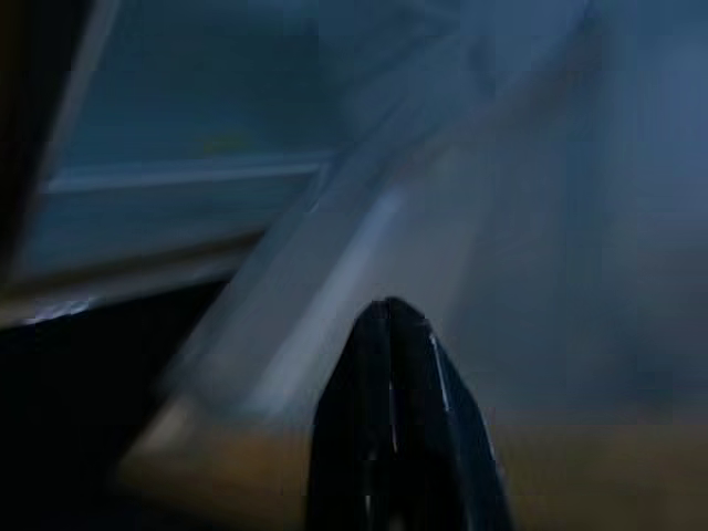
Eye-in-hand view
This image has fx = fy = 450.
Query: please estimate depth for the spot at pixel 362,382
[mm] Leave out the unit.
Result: 75
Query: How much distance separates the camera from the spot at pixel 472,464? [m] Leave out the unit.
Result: 0.065
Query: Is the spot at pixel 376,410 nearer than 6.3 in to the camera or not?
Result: Yes.
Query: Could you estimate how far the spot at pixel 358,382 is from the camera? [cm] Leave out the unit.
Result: 7.5
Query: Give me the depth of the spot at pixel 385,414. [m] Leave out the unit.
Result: 0.069
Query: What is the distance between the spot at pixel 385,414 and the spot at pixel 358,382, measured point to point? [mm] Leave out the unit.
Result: 8
